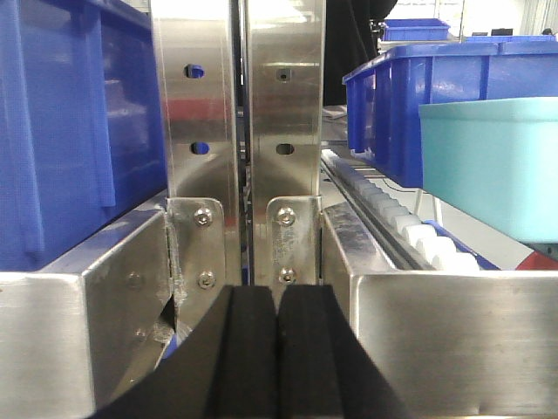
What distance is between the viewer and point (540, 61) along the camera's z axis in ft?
1.620

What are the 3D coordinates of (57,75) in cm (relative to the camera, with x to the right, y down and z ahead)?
(-12.6, -6.9, 26.1)

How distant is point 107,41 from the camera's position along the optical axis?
318mm

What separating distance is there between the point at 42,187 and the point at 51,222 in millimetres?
21

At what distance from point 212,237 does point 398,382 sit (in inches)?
6.50

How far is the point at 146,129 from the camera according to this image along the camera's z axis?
42.6cm

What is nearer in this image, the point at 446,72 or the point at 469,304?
the point at 469,304

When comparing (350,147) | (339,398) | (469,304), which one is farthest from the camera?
(350,147)

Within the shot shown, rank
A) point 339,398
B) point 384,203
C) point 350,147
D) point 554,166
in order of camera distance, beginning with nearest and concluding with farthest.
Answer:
point 339,398
point 554,166
point 384,203
point 350,147

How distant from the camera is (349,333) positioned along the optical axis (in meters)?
0.090

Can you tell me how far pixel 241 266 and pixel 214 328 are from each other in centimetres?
23.6

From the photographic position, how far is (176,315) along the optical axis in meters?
0.322

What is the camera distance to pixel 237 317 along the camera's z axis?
0.095 metres

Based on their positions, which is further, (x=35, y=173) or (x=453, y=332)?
(x=35, y=173)

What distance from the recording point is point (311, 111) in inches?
11.18

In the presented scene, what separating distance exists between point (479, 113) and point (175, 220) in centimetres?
25.5

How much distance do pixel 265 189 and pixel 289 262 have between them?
57 millimetres

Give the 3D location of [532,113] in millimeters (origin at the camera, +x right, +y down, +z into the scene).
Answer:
(176, -51, 290)

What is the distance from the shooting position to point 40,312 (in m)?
0.187

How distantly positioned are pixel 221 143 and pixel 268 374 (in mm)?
213

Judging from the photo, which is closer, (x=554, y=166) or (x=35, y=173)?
(x=35, y=173)

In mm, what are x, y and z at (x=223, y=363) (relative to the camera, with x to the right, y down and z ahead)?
(-8, 32, 80)

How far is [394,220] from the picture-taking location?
0.428 m
